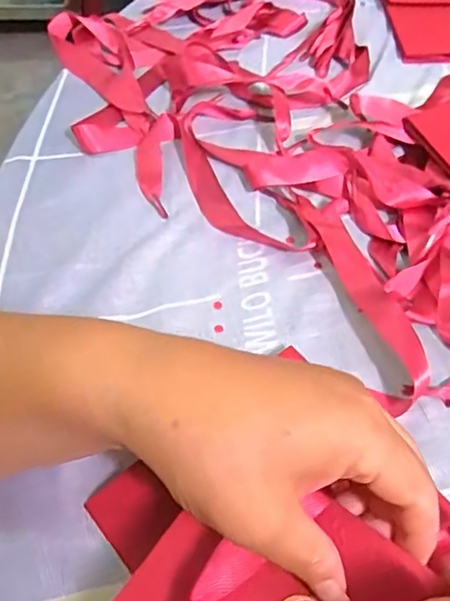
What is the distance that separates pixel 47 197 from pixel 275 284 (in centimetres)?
17.0

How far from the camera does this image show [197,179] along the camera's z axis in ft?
1.316

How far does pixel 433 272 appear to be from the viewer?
354mm

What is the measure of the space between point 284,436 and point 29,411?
0.101 metres

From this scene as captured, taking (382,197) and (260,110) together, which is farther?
(260,110)

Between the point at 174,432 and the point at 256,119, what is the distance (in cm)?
32.2

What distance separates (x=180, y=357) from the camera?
0.209 m

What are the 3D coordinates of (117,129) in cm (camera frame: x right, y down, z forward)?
(-8.0, -12.7, 43.4)

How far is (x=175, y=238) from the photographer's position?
378mm

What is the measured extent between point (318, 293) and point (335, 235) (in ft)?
0.148

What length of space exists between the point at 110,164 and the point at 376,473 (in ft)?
1.009

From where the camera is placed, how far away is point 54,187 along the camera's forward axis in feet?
1.331

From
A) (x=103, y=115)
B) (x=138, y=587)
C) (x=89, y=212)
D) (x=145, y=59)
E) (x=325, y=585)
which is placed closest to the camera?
(x=325, y=585)

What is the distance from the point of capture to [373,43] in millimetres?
501

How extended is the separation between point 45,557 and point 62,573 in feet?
0.037

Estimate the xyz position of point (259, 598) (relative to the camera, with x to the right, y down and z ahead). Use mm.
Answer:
(14, 123, 224)

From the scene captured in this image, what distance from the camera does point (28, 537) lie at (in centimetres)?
26.8

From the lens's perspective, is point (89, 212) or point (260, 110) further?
point (260, 110)

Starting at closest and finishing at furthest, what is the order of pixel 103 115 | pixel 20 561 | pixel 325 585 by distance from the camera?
pixel 325 585
pixel 20 561
pixel 103 115

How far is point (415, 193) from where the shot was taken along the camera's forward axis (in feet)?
1.236

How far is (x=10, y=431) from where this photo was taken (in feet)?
0.754

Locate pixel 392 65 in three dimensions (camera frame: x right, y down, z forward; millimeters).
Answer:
(146, -203, 492)
